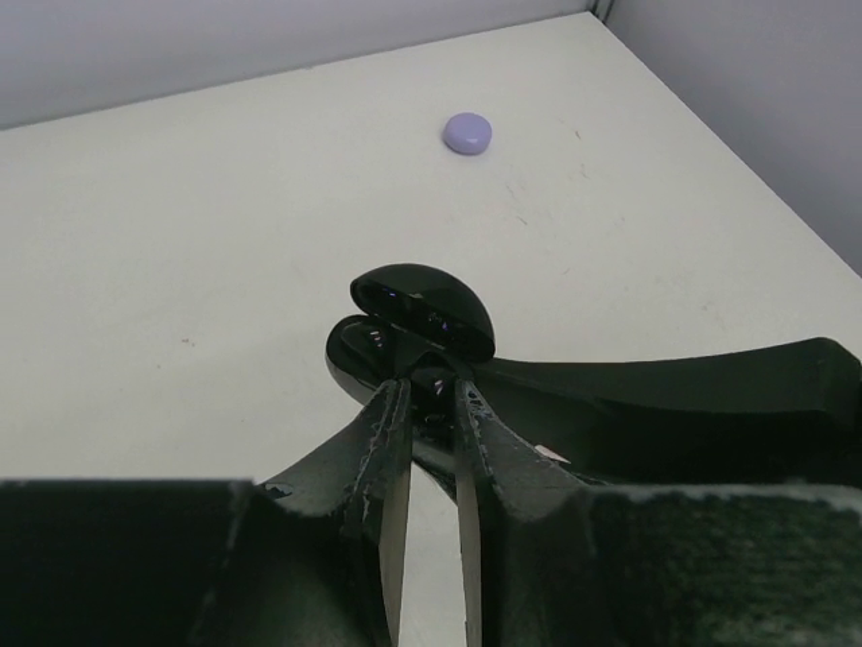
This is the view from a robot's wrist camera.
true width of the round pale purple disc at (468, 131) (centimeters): 4.9
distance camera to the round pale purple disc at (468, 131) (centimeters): 54.2
